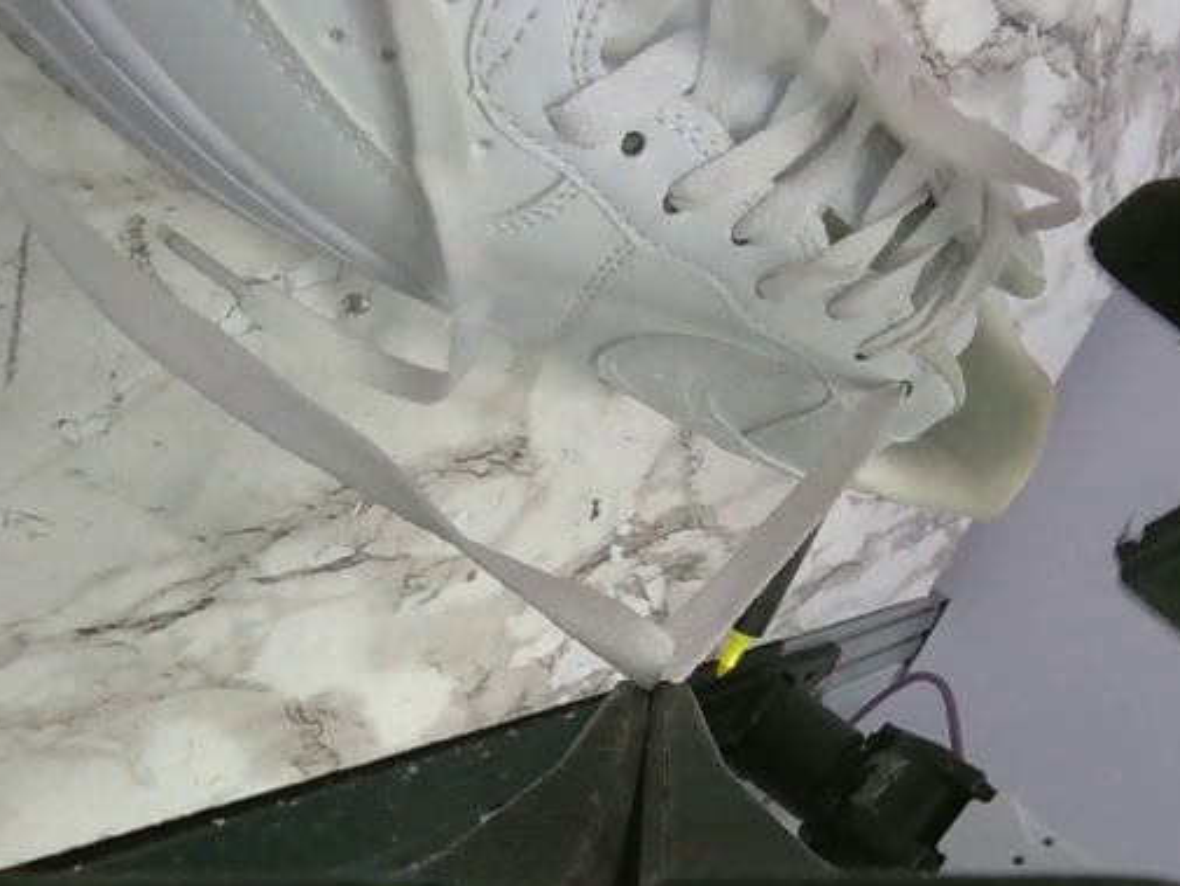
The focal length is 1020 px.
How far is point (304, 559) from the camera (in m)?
0.251
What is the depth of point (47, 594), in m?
0.200
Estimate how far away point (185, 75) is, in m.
0.131
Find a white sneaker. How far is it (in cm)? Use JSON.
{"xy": [688, 188], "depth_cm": 15.3}
